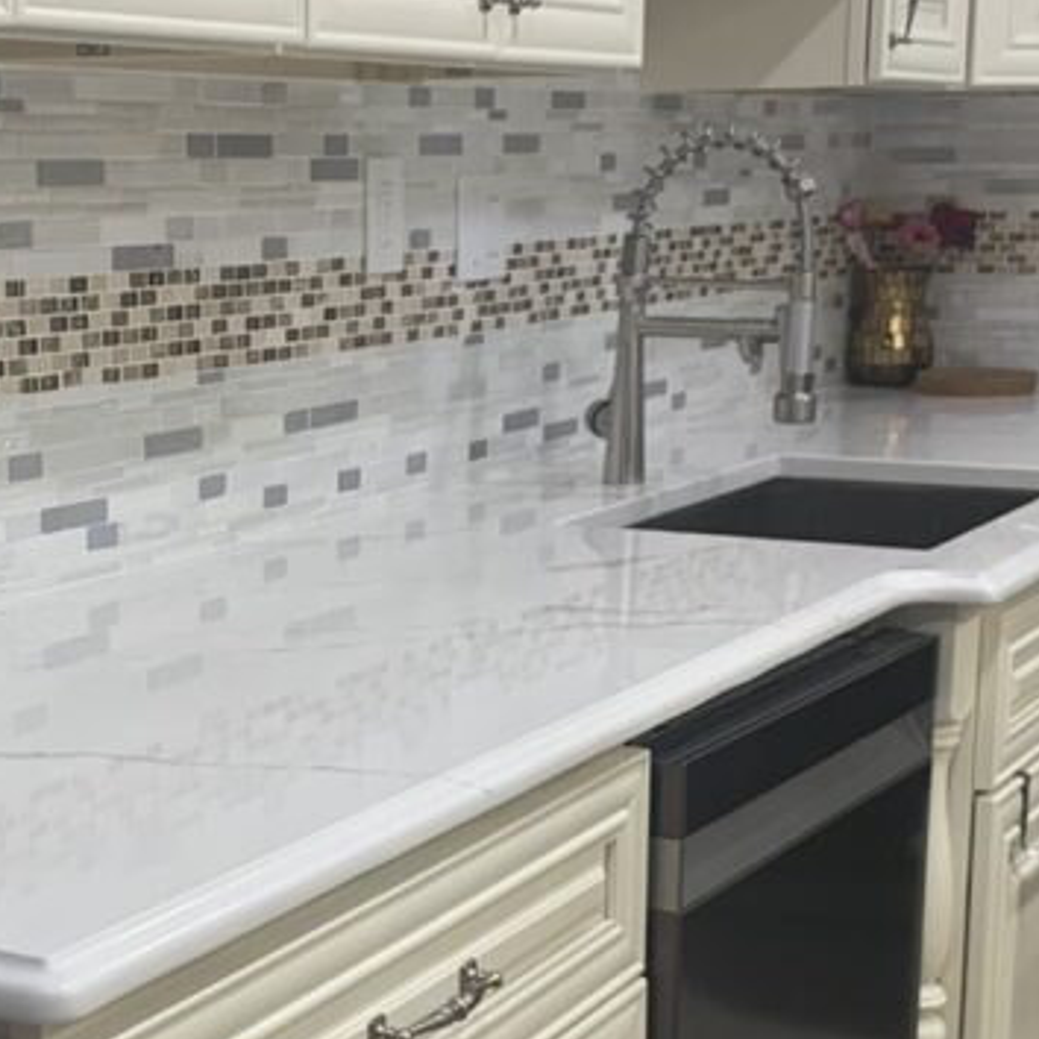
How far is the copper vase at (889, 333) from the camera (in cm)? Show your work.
Opposite edges: (889, 264), (889, 387)
Actual span ≈ 18.6 cm
Span in pixels = 387 − 264 = 123 px
Focal length ≈ 2550 px
Depth = focal length × actual span / span in pixels = 2550 × 18.6 / 123 = 385.6 cm
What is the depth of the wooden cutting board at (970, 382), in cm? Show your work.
Opposite edges: (916, 382), (1038, 381)
Actual span ≈ 18.3 cm
Span in pixels = √((1038 − 916)² + (382 − 381)²) = 122 px
Depth = focal length × actual span / span in pixels = 2550 × 18.3 / 122 = 382.5 cm
